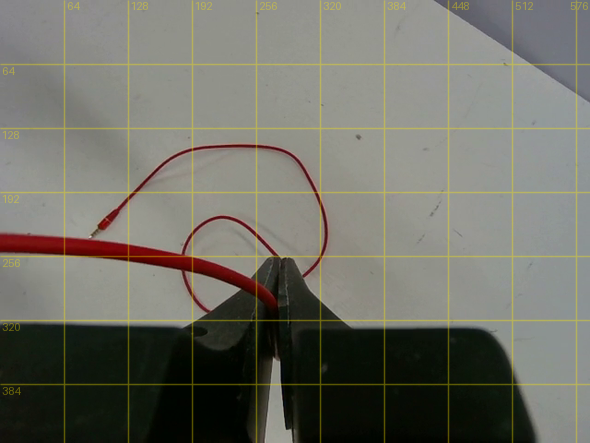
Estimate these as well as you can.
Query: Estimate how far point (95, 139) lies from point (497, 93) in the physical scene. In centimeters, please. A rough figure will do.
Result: 45 cm
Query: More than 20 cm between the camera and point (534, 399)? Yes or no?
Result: Yes
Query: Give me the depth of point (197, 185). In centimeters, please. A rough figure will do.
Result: 37 cm
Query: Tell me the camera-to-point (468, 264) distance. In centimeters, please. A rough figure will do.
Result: 35 cm
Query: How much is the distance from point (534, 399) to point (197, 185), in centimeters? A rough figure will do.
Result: 37 cm
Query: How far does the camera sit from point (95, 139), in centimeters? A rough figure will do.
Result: 39 cm
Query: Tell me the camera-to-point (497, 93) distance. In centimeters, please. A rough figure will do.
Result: 41 cm
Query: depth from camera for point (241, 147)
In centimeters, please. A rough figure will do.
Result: 38 cm
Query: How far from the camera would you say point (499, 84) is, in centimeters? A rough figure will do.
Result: 41 cm
